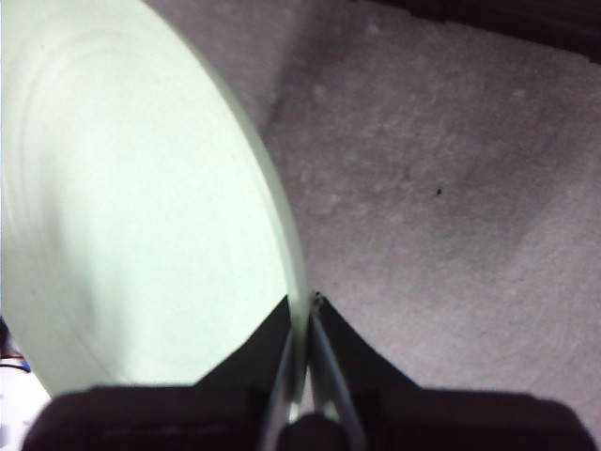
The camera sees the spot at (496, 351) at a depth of 11.2 inches.
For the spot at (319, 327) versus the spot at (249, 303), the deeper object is the spot at (249, 303).
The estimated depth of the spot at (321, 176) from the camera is 12.8 inches.
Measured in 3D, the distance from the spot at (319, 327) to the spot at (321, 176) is 8.9 inches.
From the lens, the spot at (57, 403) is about 2.2 inches away.
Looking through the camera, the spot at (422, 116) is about 11.5 inches away.
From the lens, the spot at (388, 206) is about 12.0 inches away.
